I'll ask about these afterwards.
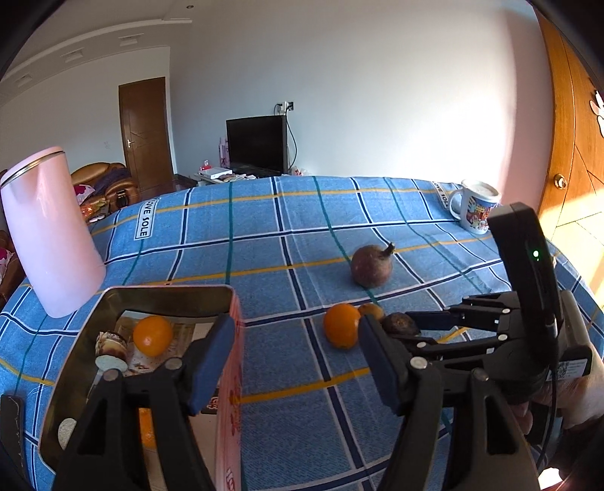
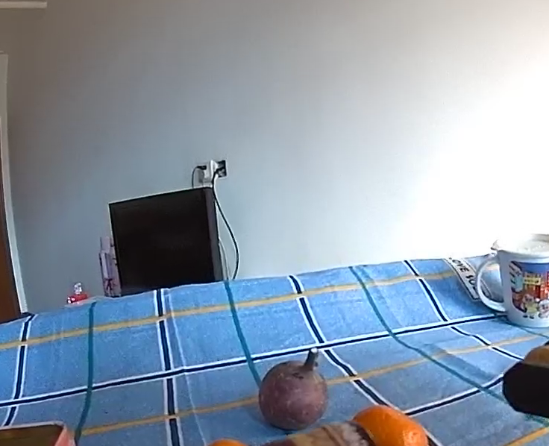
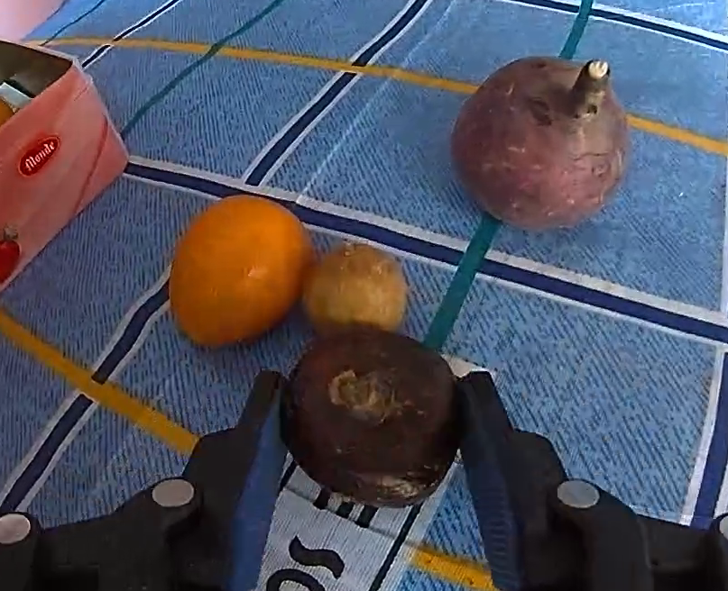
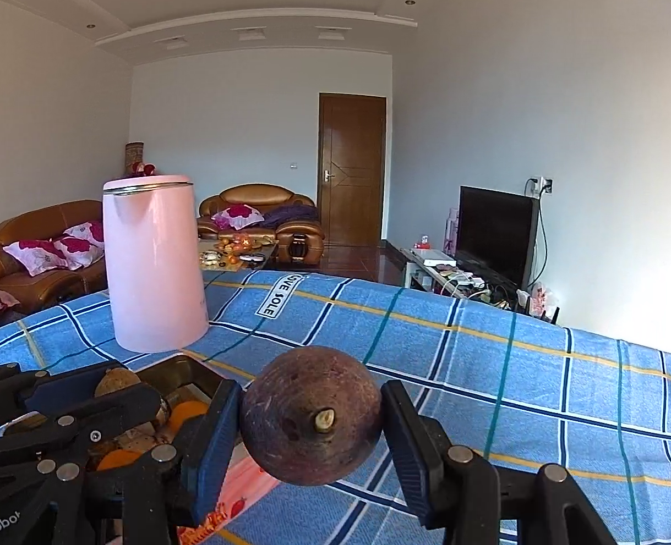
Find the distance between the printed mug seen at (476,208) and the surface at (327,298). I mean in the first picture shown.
38.2 cm.

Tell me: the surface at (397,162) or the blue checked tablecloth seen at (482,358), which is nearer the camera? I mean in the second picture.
The blue checked tablecloth seen at (482,358).

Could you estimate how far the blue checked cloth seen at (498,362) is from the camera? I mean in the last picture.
33.8 cm.

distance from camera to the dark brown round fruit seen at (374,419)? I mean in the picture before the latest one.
10.8 cm.

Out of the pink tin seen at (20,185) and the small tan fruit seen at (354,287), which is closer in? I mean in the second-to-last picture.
The small tan fruit.

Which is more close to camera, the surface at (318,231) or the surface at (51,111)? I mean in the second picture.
The surface at (318,231).

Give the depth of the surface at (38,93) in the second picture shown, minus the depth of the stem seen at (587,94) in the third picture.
319.8 cm.

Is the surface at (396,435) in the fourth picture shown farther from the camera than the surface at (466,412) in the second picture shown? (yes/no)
No.

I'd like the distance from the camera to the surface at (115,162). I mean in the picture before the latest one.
19.4 cm.

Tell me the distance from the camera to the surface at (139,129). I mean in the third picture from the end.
231.2 cm.

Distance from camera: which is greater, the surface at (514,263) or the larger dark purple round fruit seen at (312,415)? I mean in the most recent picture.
The surface at (514,263).

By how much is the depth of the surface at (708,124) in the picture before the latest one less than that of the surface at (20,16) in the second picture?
307.8 cm.

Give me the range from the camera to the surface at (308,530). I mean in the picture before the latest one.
11.6 cm.

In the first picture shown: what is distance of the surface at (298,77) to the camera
128.8 cm.

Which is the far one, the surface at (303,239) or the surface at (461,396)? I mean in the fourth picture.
The surface at (303,239).

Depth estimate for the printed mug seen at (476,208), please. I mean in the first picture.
35.5 cm.

